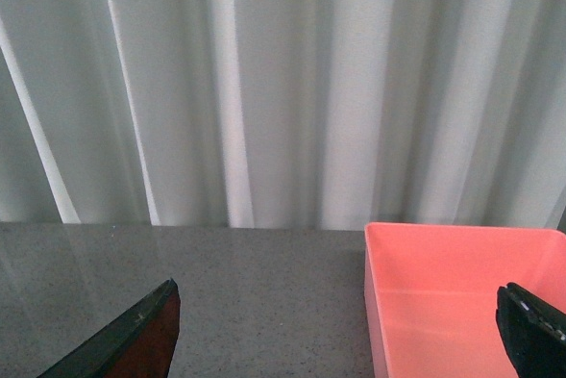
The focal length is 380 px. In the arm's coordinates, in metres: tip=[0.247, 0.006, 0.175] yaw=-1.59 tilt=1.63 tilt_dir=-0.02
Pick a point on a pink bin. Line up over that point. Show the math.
Pink bin: pixel (446, 377)
Going straight down, the gripper lands: below the image
Gap right in the image ~ 0.144 m
Gap up in the image ~ 0.207 m
Image right, in the arm's axes = (cos(yaw), sin(yaw)) = (cos(-1.59), sin(-1.59)) = (-0.019, -1.000)
Image up, in the arm's axes = (-sin(yaw), cos(yaw)) = (1.000, -0.019)
Move = gap right * image right + gap up * image up = 0.144 * (-0.019, -1.000) + 0.207 * (1.000, -0.019) = (0.204, -0.148) m
New position = tip + move = (0.247, 0.006) + (0.204, -0.148) = (0.451, -0.142) m
Distance to move = sqrt(0.204**2 + (-0.148)**2) = 0.252 m
Lined up before moving (within 0.02 m)? 0.252 >= 0.02, so no
